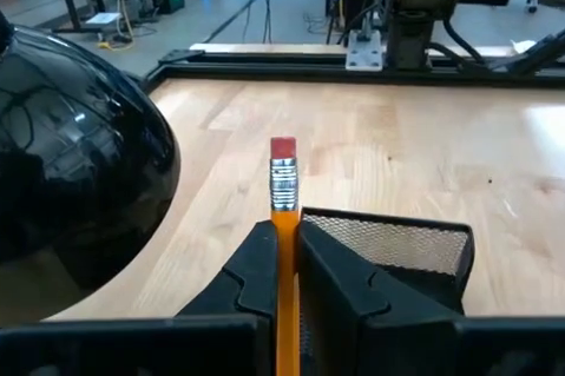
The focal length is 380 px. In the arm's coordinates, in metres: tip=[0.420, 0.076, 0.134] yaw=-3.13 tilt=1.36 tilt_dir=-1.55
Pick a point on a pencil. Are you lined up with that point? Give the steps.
Pencil: pixel (282, 230)
Where the gripper would land, going straight down: (284, 234)
Offset right in the image ~ -0.001 m
Offset up in the image ~ -0.005 m
Image right, in the arm's axes = (cos(yaw), sin(yaw)) = (cos(-3.13), sin(-3.13)) = (-1.000, -0.012)
Image up, in the arm's axes = (-sin(yaw), cos(yaw)) = (0.012, -1.000)
Move = offset right * image right + offset up * image up = -0.001 * (-1.000, -0.012) + (-0.005) * (0.012, -1.000) = (0.001, 0.005) m
New position = tip + move = (0.420, 0.076) + (0.001, 0.005) = (0.421, 0.081) m
Distance to move = sqrt(0.001**2 + 0.005**2) = 0.005 m
Lined up (within 0.02 m)? 0.005 < 0.02, so yes
